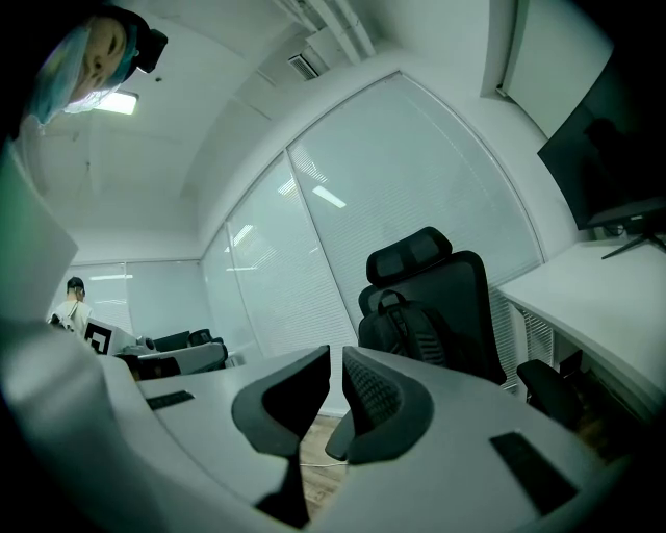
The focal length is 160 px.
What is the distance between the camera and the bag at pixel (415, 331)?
Roughly 17.7 inches.
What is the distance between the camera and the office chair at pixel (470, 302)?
Roughly 18.7 inches.
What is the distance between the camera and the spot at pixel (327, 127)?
Roughly 39.8 inches.
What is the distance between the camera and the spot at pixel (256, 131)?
Roughly 56.0 inches.
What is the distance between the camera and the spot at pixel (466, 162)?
Roughly 24.1 inches.
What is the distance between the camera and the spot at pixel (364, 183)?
Roughly 35.5 inches.
